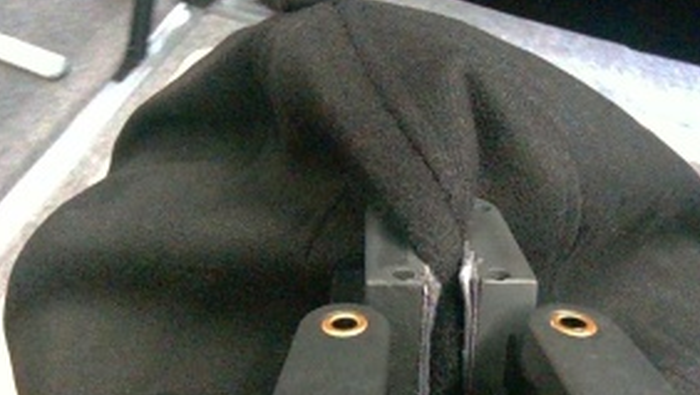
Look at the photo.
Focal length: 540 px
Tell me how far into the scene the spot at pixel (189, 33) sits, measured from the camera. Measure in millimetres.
The depth is 1552 millimetres.
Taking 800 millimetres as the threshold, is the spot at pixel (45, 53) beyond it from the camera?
yes
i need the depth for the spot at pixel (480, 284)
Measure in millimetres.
I'd say 81 millimetres.
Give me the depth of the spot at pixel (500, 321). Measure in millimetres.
81 millimetres from the camera.
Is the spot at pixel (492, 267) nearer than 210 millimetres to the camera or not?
yes
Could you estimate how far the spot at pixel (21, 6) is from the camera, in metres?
Looks like 1.650 metres.
